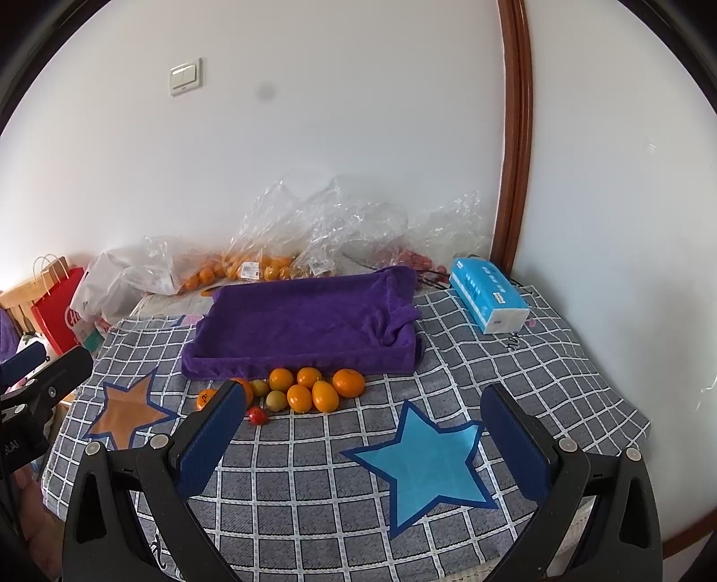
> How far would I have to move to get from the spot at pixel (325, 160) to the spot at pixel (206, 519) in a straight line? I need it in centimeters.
67.4 centimeters
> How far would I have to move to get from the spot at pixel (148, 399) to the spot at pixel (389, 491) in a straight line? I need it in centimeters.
36.5 centimeters
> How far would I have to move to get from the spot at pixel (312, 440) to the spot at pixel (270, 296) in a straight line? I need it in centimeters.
30.7 centimeters
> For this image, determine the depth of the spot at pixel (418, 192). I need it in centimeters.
62.5 centimeters
